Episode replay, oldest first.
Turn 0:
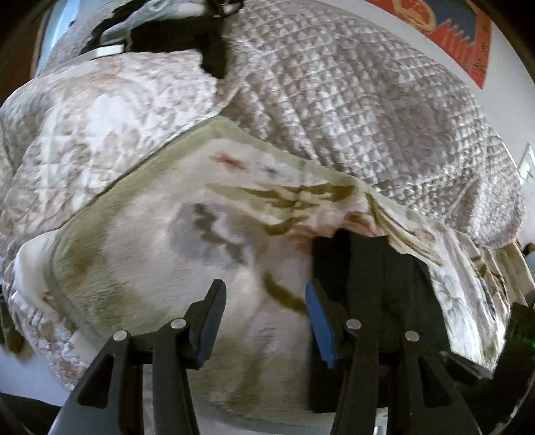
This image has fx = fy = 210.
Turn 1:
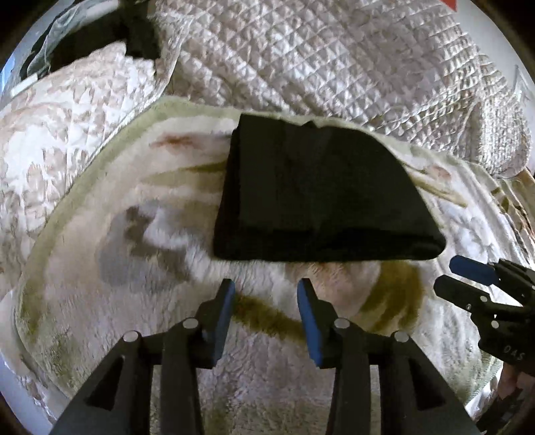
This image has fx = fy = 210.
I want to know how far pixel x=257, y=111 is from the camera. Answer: About 37.3 centimeters
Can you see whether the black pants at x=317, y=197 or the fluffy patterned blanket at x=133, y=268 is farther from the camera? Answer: The black pants
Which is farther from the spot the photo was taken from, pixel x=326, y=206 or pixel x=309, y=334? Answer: Pixel x=326, y=206
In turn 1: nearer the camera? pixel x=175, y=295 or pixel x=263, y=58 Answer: Pixel x=175, y=295
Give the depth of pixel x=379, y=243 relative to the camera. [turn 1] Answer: About 14.1 centimeters
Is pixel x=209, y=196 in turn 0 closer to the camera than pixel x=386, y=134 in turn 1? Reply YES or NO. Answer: YES
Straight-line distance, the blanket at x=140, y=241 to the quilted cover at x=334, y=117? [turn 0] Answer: About 48.2 centimeters
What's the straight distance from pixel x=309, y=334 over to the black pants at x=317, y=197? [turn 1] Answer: About 10.6 centimeters
